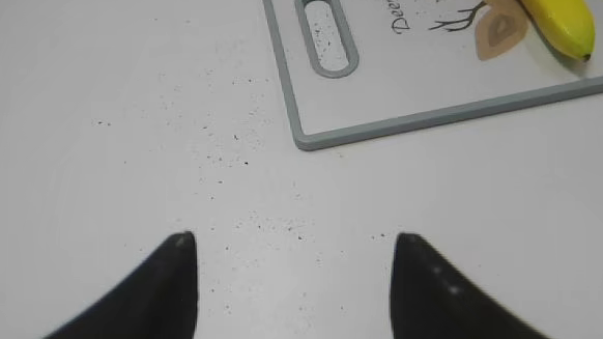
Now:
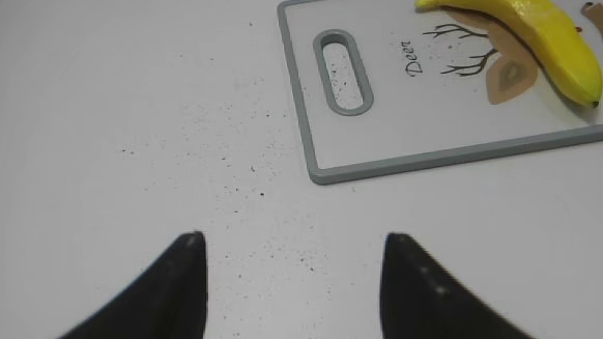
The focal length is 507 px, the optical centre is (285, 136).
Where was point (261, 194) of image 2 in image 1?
[245, 163]
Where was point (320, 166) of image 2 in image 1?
[305, 132]
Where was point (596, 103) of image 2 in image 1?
[587, 55]
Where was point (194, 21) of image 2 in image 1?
out of view
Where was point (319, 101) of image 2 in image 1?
[303, 63]
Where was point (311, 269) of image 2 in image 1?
[299, 237]
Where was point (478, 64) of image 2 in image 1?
[466, 19]
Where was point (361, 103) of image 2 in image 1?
[346, 64]
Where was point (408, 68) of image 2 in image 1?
[395, 25]
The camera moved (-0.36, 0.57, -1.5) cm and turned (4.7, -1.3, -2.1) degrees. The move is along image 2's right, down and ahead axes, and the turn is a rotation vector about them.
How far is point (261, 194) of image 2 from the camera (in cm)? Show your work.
Match in image 1: (245, 163)
Lens distortion: small
Corrected for the turn = (245, 163) rotated by (-4.7, 1.3, 2.1) degrees = (255, 204)
Shift in y = 204 - 194 = 10 px
Pixels from centre = 204 - 136 = 68 px
Depth = (focal length * move down - pixels from centre * move ahead) / shift = (507 * 0.57 - 68 * (-1.5)) / 10 = (288.99 - (-102)) / 10 = 390.99 / 10 = 39.1 cm
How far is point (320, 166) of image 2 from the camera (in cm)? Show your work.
Match in image 1: (305, 132)
Lens distortion: small
Corrected for the turn = (305, 132) rotated by (-4.7, 1.3, 2.1) degrees = (316, 175)
Shift in y = 175 - 166 = 9 px, too small to triangulate
Estimated depth ≈ 40.1 cm
